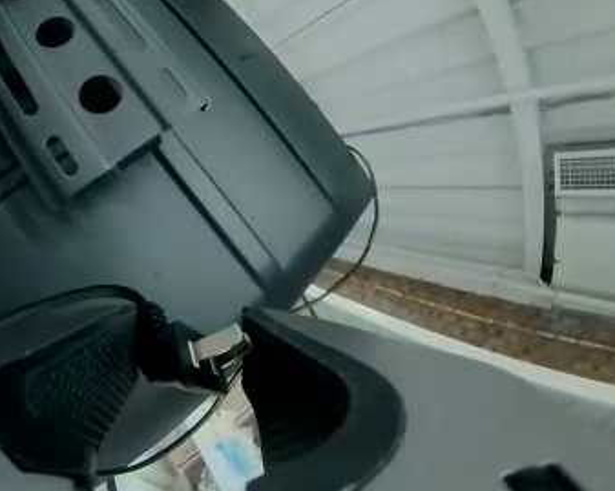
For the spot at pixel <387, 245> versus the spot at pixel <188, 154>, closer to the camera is the spot at pixel <188, 154>.
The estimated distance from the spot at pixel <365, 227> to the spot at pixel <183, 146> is 248.6 centimetres.
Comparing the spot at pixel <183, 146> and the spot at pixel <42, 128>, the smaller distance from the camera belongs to the spot at pixel <42, 128>.
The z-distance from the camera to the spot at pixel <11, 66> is 8.3 centimetres.
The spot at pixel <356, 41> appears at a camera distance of 134.6 centimetres.
